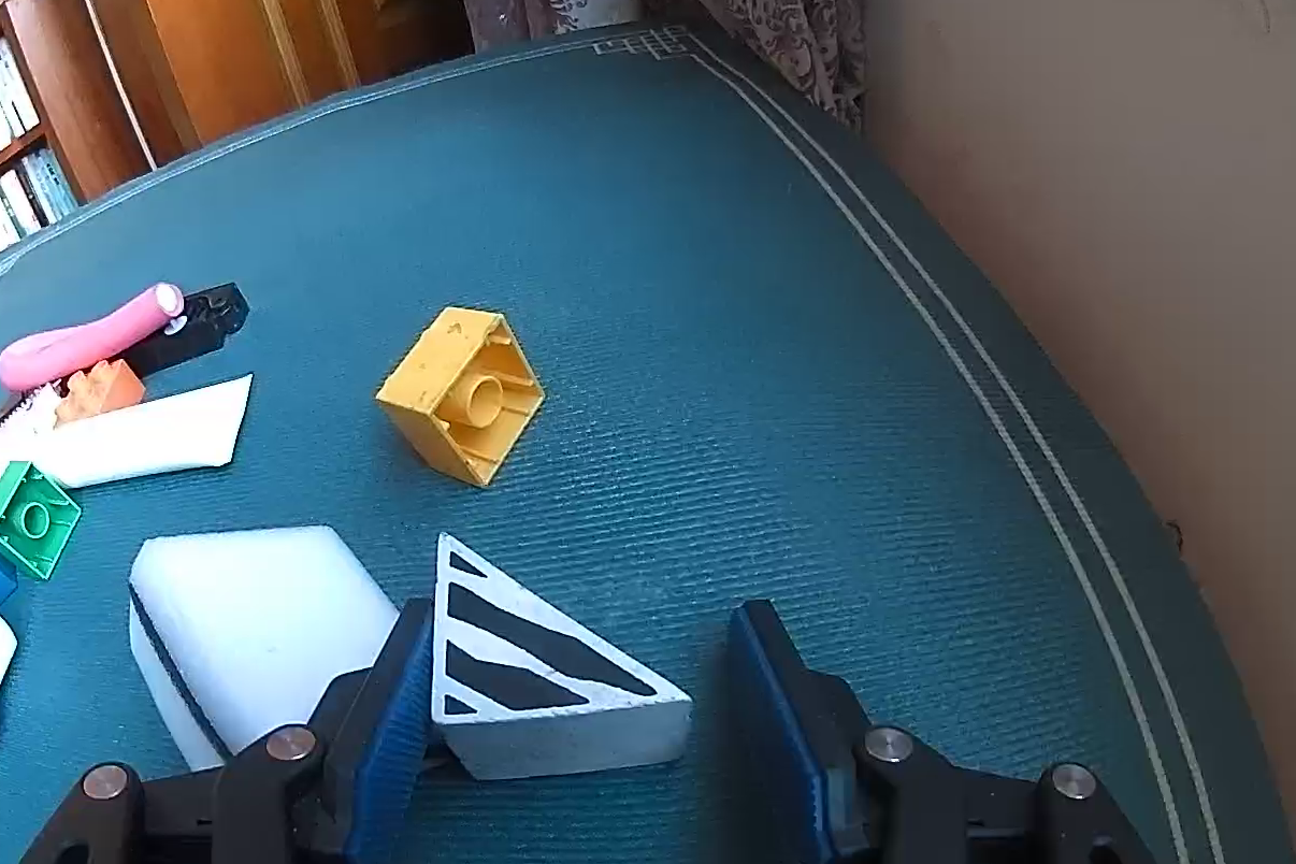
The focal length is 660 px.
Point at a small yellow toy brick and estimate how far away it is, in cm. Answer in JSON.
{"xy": [465, 392], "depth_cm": 15.3}
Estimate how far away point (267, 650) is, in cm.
10.8
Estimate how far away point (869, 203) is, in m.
0.227
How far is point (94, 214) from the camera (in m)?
0.452
